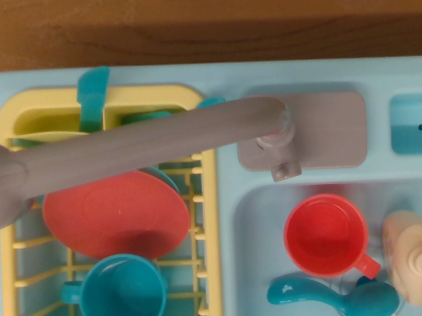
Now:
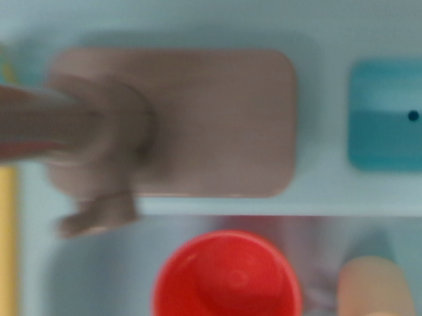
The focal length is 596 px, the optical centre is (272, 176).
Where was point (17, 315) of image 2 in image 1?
[218, 239]
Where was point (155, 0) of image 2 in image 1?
[290, 69]
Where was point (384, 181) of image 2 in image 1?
[412, 158]
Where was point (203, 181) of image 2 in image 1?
[321, 160]
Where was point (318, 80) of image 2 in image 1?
[375, 107]
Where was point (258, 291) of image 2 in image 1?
[334, 236]
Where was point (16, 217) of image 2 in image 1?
[216, 186]
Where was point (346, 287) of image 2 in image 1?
[391, 224]
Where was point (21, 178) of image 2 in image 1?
[219, 165]
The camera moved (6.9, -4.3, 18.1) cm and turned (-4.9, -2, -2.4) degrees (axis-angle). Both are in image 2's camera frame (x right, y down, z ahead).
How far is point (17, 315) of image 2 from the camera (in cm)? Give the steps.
In image 1: (218, 239)
Lens distortion: small
With the camera's turn undone = (218, 239) rotated by (4.9, 2, 2.4) degrees = (238, 186)
Disparity in x = 238 - 17 = 221 px
Pixels from centre = 238 - 272 = -34 px
Depth = (focal length × move right - pixels from centre × move ahead) / disparity = (596 × 6.9 - (-34) × 18.1) / 221 = (4112.4 - (-615.4)) / 221 = 4727.8 / 221 = 21.4 cm
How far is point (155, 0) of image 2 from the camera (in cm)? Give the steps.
In image 1: (290, 69)
Lens distortion: small
With the camera's turn undone = (290, 69) rotated by (4.9, 2, 2.4) degrees = (317, 17)
Disparity in x = 317 - 155 = 162 px
Pixels from centre = 317 - 272 = 45 px
Depth = (focal length × move right - pixels from centre × move ahead) / disparity = (596 × 6.9 - 45 × 18.1) / 162 = (4112.4 - 814.5) / 162 = 3297.9 / 162 = 20.4 cm
